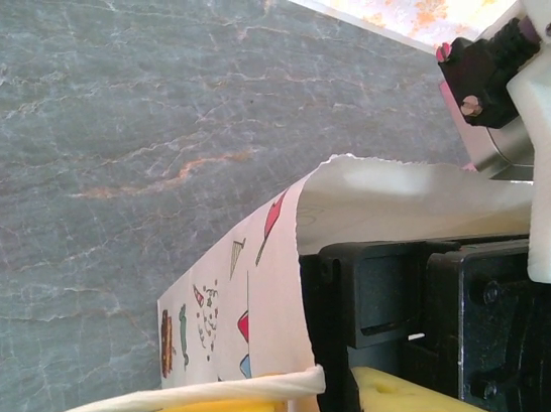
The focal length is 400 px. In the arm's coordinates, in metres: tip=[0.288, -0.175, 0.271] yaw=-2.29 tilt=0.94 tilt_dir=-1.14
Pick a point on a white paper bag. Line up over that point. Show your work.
White paper bag: at (418, 197)
Where the gripper would land: (312, 389)
Offset right in the image ≈ 0.042 m
Offset up in the image ≈ 0.062 m
Image right, in the arm's axes = (cos(yaw), sin(yaw)) = (cos(-2.29), sin(-2.29)) = (-0.659, -0.752)
Image up, in the arm's axes = (-sin(yaw), cos(yaw)) = (0.752, -0.659)
Move = offset right × image right + offset up × image up = 0.042 × (-0.659, -0.752) + 0.062 × (0.752, -0.659) = (0.019, -0.072) m
Target = tip + move = (0.288, -0.175) + (0.019, -0.072) = (0.307, -0.247) m
Length of the move = √(0.019² + (-0.072)²) = 0.074 m
Lined up already (within 0.02 m)? 0.074 ≥ 0.02, so no
